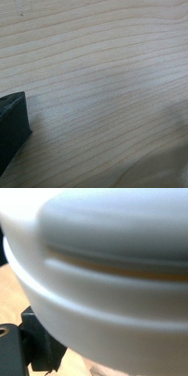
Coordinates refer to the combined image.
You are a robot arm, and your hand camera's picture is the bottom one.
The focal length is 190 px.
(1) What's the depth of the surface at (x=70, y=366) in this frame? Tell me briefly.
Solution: Around 0.246 meters.
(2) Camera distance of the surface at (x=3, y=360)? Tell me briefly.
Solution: Maybe 0.061 meters.
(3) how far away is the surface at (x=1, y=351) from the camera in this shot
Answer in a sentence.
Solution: The surface at (x=1, y=351) sits about 0.065 meters away.
